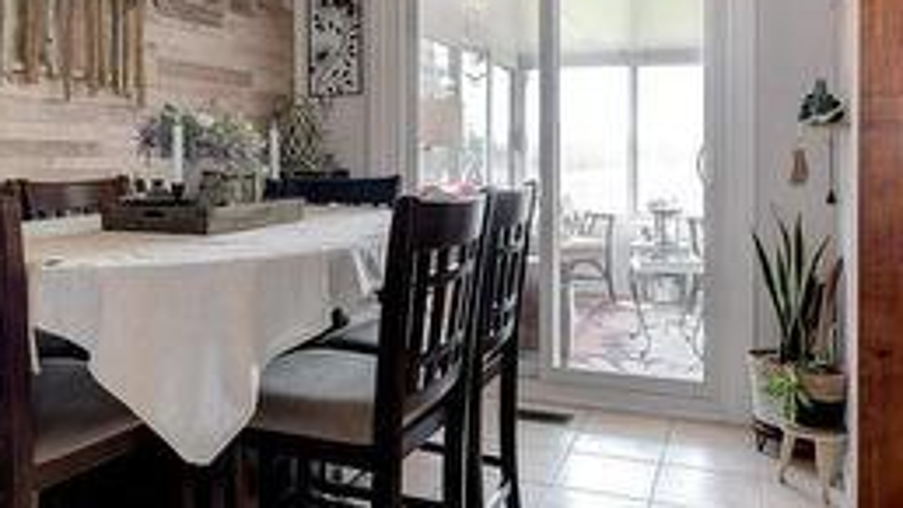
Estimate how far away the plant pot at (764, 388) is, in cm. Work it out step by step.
Endpoints: (764, 350), (771, 427)
True span ≈ 28.6 cm
Span in pixels = √((771 − 764)² + (427 − 350)²) = 77 px
Focal length ≈ 810 px
Distance = focal length × true span / span in pixels = 810 × 28.6 / 77 = 300.9 cm
